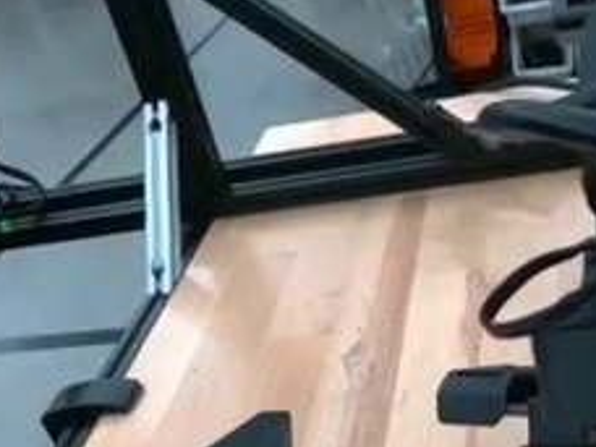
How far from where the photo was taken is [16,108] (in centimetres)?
396.6

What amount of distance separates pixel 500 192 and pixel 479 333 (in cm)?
17.5

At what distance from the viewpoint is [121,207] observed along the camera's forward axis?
756 mm

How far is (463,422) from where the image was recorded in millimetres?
338

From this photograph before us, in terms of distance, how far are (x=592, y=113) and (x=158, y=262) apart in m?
0.471

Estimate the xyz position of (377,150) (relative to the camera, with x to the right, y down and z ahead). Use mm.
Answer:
(67, -59, 706)

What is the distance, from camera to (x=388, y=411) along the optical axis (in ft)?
1.464

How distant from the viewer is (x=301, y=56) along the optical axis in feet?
2.101

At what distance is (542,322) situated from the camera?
26.9cm

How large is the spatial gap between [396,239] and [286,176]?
0.479 feet

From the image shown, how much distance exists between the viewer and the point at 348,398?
467 millimetres

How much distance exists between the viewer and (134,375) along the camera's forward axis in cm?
54.5

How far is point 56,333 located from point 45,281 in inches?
14.75

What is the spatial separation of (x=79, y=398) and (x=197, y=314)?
10.3cm

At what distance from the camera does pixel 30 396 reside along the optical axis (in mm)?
2056

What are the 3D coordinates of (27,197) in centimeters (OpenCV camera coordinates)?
(-24.9, -2.2, 81.0)

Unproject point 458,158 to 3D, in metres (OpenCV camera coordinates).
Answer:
(0.125, -0.049, 0.650)
